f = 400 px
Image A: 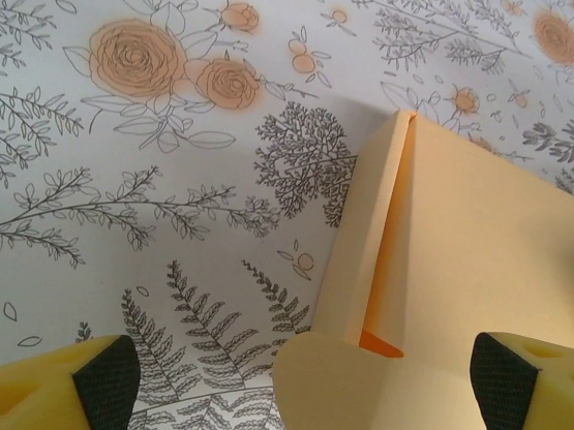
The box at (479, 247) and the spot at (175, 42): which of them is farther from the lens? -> The spot at (175, 42) is further.
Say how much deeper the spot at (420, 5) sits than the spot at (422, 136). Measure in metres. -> Close to 0.084 m.
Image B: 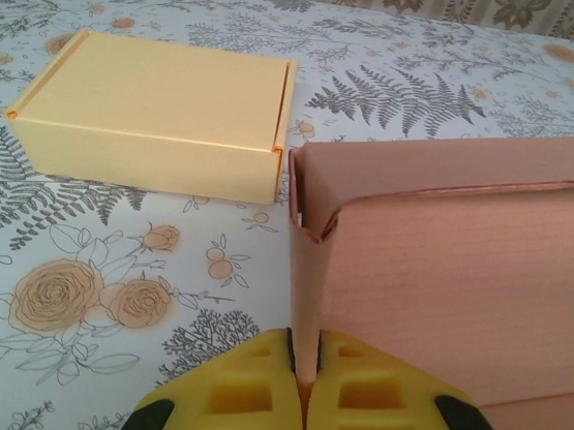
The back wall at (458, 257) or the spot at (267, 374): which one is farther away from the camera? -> The back wall at (458, 257), I'd say.
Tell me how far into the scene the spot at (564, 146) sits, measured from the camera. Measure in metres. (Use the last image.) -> Its depth is about 0.089 m.
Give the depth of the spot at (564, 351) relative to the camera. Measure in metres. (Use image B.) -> The depth is 0.132 m.
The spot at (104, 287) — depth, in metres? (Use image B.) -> The spot at (104, 287) sits about 0.205 m away.
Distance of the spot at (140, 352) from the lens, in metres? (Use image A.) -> Roughly 0.150 m from the viewpoint.
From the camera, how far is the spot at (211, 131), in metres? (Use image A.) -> 0.180 m.
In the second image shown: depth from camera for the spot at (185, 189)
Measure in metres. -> About 0.245 m.
